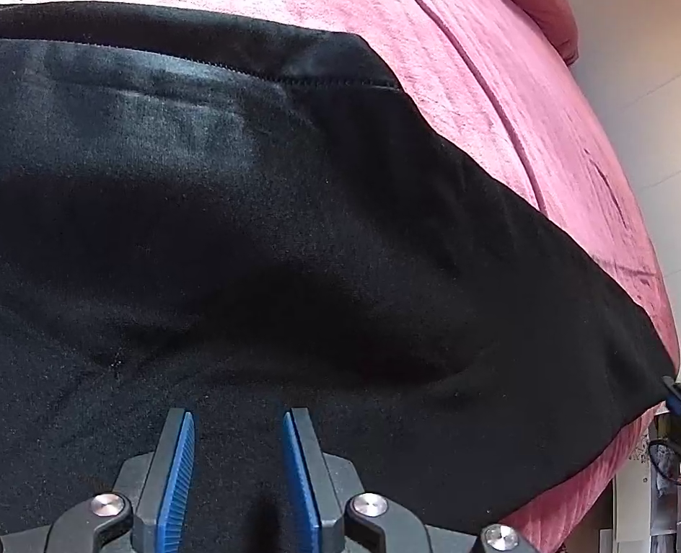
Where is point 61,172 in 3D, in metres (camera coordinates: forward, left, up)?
(0.110, 0.081, 0.033)

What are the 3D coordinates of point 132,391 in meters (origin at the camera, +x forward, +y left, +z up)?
(0.112, 0.058, -0.033)

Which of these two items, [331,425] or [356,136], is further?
[356,136]

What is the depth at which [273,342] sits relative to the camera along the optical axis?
0.142 meters

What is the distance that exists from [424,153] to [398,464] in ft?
0.461

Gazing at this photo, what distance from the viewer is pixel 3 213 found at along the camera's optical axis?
0.326ft

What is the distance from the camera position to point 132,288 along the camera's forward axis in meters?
0.119

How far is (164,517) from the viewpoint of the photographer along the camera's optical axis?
68 mm

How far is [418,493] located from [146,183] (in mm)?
146

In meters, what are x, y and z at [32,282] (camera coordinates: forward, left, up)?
(0.102, 0.085, -0.001)

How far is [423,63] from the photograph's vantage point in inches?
13.44

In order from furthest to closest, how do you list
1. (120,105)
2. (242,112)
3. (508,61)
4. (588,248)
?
(508,61) > (588,248) > (242,112) > (120,105)

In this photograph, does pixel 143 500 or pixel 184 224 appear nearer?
pixel 143 500

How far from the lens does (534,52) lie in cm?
83.7

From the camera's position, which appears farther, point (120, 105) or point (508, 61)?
point (508, 61)

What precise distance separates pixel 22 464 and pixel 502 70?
0.625 meters

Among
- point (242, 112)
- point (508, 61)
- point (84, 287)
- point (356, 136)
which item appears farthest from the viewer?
point (508, 61)

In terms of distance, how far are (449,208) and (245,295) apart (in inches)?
4.68

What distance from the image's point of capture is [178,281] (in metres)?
0.128

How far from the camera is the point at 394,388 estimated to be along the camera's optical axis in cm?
16.9

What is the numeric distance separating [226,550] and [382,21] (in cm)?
37.3

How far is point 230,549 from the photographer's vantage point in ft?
0.358

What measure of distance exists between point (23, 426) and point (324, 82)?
0.598 ft
